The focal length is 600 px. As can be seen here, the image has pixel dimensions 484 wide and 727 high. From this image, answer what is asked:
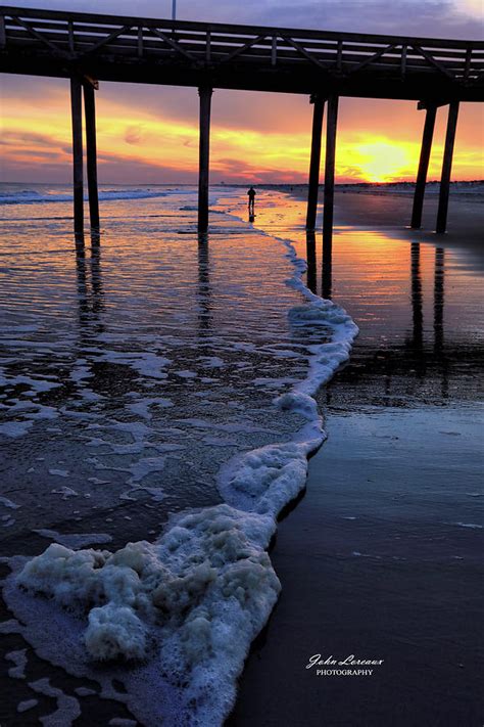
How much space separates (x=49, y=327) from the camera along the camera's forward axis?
246 inches

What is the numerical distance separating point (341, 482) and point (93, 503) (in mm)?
1164

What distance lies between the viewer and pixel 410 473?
2924 millimetres

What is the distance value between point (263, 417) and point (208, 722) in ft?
7.59

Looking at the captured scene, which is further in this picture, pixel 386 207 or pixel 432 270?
pixel 386 207

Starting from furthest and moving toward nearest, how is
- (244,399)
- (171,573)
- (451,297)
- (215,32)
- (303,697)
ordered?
(215,32) > (451,297) > (244,399) > (171,573) > (303,697)

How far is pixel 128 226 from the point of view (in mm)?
21891

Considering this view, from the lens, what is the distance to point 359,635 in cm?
185

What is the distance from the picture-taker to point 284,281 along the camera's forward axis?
371 inches

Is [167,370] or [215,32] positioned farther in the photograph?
[215,32]

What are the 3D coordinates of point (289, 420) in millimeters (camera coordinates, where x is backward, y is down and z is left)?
(-3736, 357, -296)

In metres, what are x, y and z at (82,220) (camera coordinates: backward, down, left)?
(-16.83, -4.02, 4.49)

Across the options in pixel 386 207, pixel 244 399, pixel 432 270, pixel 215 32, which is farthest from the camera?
pixel 386 207

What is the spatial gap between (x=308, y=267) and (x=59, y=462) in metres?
8.58

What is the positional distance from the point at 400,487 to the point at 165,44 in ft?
45.0

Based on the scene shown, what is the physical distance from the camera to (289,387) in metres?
4.39

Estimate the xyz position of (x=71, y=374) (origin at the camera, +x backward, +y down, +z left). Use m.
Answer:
(-4.62, 0.09, 1.31)

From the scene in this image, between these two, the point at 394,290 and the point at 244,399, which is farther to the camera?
the point at 394,290

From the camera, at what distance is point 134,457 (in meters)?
3.20

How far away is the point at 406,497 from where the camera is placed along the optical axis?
2693 millimetres

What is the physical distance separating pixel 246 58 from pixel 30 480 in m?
13.7

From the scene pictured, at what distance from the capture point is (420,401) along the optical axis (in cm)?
397

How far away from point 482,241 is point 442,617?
15.4m
